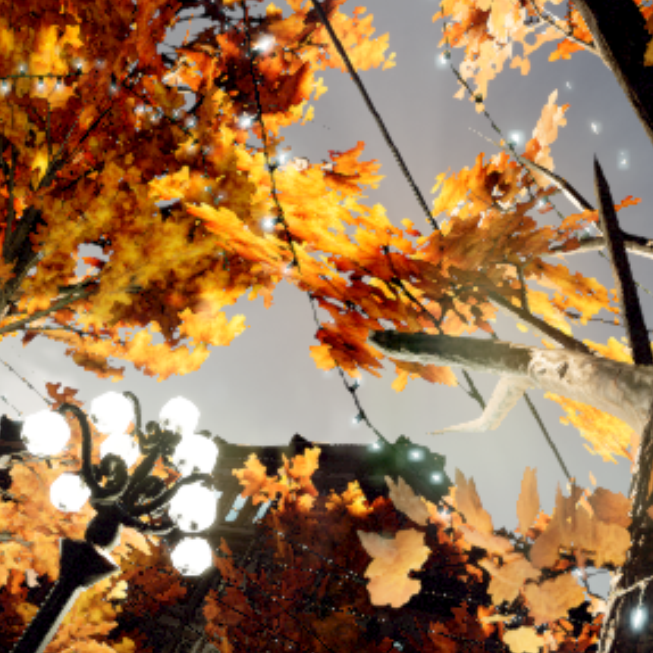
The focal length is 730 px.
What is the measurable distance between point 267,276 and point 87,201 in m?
2.20

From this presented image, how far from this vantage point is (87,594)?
20580 mm

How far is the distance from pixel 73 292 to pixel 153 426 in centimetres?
247

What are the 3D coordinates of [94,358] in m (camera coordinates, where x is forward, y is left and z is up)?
(6.88, 2.20, -0.34)

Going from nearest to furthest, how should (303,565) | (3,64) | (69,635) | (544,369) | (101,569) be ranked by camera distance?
(544,369) < (101,569) < (3,64) < (303,565) < (69,635)

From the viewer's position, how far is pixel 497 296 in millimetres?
2868

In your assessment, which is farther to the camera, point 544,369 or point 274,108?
point 274,108

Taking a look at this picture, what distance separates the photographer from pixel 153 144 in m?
5.99

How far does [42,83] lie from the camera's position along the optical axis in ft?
19.1

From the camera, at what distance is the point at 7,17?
19.9 feet

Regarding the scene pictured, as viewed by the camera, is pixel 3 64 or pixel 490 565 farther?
pixel 3 64

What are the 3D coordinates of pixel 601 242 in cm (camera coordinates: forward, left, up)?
(374, -136, 38)

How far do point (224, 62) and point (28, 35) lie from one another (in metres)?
2.41

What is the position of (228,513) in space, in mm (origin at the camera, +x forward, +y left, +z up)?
(28595, 3982, -7662)

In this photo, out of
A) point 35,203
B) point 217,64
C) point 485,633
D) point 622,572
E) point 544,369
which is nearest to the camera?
point 622,572

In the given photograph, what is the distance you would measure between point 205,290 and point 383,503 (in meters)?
11.9

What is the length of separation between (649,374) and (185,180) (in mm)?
6077

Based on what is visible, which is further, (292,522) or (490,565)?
(292,522)

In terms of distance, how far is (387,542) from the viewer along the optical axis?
0.96 meters

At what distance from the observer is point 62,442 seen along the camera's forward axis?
3761 mm

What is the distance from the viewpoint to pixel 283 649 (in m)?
15.9

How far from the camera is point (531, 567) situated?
104 centimetres

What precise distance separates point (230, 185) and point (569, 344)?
5.16 metres
